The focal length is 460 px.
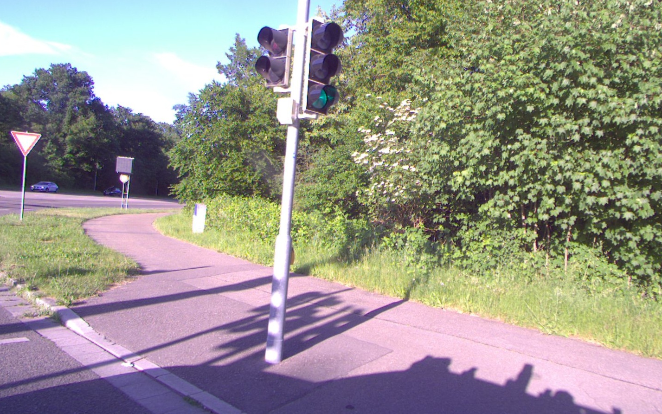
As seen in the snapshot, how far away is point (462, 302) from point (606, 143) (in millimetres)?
3783

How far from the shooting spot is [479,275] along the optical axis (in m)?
8.85

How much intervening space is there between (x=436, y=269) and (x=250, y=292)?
377cm

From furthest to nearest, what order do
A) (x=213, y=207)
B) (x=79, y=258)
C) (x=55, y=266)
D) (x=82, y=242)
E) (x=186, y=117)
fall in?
(x=186, y=117) > (x=213, y=207) > (x=82, y=242) > (x=79, y=258) > (x=55, y=266)

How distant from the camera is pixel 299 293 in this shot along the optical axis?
7679mm

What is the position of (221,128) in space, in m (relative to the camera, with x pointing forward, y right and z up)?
(24.43, -5.60, 3.87)

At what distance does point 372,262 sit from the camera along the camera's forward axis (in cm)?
995

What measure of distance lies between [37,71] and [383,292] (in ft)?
317

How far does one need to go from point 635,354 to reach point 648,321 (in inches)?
26.7

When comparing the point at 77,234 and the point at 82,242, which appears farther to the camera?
the point at 77,234

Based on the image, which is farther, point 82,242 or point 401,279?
point 82,242

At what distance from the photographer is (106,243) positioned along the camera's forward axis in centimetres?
1262

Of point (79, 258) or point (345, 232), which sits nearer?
point (79, 258)

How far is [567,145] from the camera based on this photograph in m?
7.80

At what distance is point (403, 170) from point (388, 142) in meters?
1.03

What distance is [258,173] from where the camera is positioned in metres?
24.0

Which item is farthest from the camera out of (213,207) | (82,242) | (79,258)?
(213,207)

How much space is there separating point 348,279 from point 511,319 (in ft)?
10.7

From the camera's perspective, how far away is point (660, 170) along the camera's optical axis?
6.45m

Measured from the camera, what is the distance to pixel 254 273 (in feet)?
30.6

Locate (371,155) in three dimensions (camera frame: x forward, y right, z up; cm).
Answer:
(1429, 128, 154)

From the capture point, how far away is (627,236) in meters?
7.53

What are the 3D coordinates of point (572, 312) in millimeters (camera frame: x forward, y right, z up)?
(6580, 3655, -1534)
